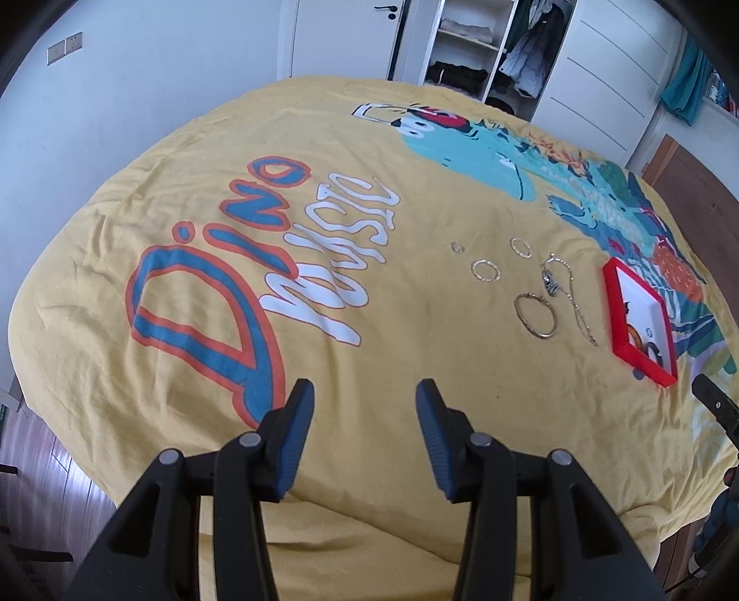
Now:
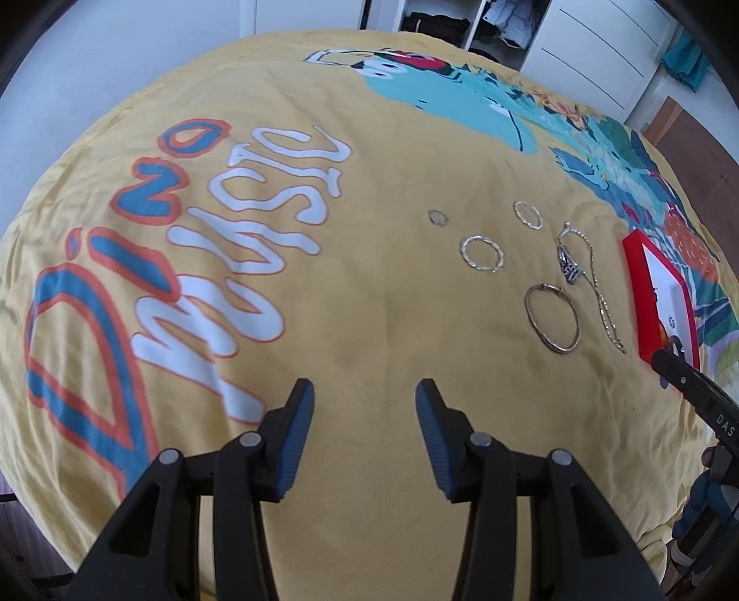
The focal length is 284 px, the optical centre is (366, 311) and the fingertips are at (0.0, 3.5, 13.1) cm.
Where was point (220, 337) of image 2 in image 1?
[333, 299]
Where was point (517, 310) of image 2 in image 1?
[509, 308]
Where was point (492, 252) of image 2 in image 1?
[492, 270]
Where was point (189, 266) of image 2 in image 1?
[307, 258]
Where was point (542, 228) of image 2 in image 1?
[530, 257]
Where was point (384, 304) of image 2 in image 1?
[424, 296]
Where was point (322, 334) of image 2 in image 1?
[390, 306]
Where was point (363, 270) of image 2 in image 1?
[411, 275]
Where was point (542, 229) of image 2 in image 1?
[530, 258]
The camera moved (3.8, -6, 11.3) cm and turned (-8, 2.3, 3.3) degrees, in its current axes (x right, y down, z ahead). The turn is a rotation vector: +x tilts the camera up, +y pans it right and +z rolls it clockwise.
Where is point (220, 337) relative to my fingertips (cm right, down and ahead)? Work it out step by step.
In image 1: (333, 299)
Lens distortion: too large to triangulate
Depth ≈ 14.6 cm
Right of the camera ≈ -8.3 cm
Down from the camera ≈ 1.5 cm
Offset = (right, down, depth) - fingertips = (-8.3, 1.5, 14.6) - (0.0, 3.5, 13.1) = (-8.3, -2.0, 1.5) cm
Would closing now pinch that exact spot? no
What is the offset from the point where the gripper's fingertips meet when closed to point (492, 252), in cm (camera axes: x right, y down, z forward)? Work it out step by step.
In image 1: (492, 270)
Lens distortion: small
Corrected for the turn = (492, 270) rotated by (8, -2.3, -3.3) degrees = (479, 222)
Shift in y = 222 - 252 = -30 px
Pixels from centre = 222 - 311 = -89 px
Depth = (focal length · move down - pixels from centre · move ahead) / shift = (284 · (-6) - (-89) · 11.3) / (-30) = (-1704 - (-1005.7)) / (-30) = -698.3 / (-30) = 23.3 cm
Right of the camera ≈ 11.3 cm
Down from the camera ≈ -5.4 cm
Offset = (right, down, depth) - fingertips = (11.3, -5.4, 23.3) - (0.0, 3.5, 13.1) = (11.3, -8.9, 10.2) cm
Would closing now pinch that exact spot? no
